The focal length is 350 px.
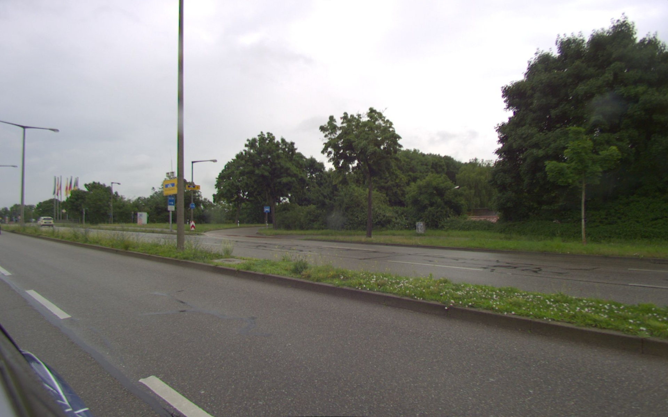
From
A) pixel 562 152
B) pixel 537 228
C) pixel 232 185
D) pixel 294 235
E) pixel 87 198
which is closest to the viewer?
pixel 562 152

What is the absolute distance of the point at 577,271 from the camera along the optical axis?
915 centimetres

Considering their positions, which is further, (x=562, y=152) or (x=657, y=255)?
(x=562, y=152)

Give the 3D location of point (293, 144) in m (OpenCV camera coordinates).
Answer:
(-4.50, -7.75, 43.79)

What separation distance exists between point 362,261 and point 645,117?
21.0m

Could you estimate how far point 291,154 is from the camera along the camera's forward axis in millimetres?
44506

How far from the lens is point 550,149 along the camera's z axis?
18.7 meters

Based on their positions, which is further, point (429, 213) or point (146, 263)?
point (429, 213)

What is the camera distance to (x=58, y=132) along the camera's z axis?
37.1 m

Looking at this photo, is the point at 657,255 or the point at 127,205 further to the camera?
the point at 127,205

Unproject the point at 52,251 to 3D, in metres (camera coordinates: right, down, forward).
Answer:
(-12.12, 1.87, 15.23)

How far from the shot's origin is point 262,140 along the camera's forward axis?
4105 cm

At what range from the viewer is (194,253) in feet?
34.2

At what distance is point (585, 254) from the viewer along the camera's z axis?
13.5 meters

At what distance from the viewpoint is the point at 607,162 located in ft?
47.9

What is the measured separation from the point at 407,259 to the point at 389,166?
46.4 ft

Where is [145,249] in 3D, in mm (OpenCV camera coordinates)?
(-6639, 1474, 12570)

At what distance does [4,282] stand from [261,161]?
34.6 m

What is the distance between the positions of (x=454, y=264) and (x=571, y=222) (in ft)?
48.3

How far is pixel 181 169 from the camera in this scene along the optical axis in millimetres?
11559

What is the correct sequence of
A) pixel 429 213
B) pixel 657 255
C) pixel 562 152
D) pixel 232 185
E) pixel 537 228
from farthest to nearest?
pixel 232 185 → pixel 429 213 → pixel 537 228 → pixel 562 152 → pixel 657 255

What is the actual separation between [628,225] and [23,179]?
49.4 metres

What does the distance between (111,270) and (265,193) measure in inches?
1277
